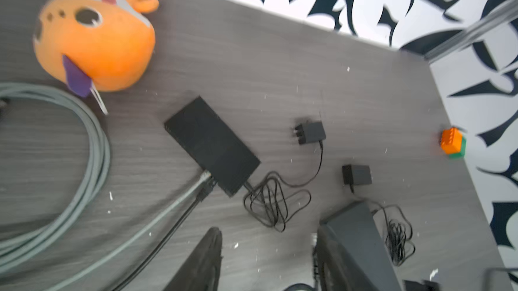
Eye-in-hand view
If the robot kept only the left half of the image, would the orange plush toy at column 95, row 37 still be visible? yes
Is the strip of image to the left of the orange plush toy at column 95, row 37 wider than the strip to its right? no
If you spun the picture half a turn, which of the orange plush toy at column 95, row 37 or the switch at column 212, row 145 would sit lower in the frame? the orange plush toy
